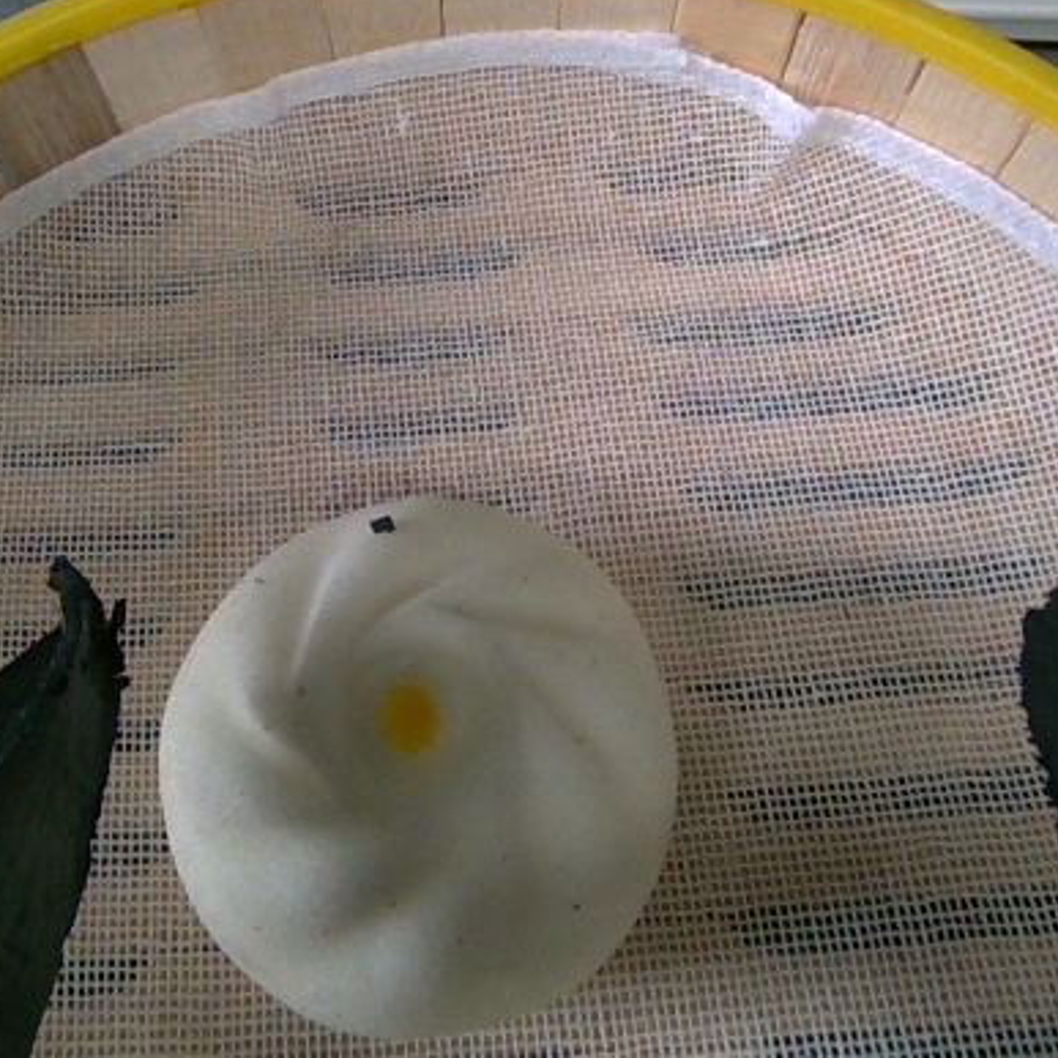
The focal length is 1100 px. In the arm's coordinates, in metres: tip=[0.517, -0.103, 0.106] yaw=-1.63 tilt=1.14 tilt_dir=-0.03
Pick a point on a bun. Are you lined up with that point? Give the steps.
Bun: at (564, 602)
Spot straight below the gripper: (553, 680)
Gap right in the image: about 0.002 m
Gap up in the image: about 0.010 m
Image right, in the arm's axes = (cos(yaw), sin(yaw)) = (cos(-1.63), sin(-1.63)) = (-0.059, -0.998)
Image up, in the arm's axes = (-sin(yaw), cos(yaw)) = (0.998, -0.059)
Move = gap right * image right + gap up * image up = 0.002 * (-0.059, -0.998) + 0.010 * (0.998, -0.059) = (0.010, -0.003) m
Goal = tip + move = (0.517, -0.103) + (0.010, -0.003) = (0.527, -0.106) m
Length of the move = sqrt(0.010^2 + (-0.003)^2) = 0.010 m
Lined up (within 0.02 m)? 0.010 < 0.02, so yes
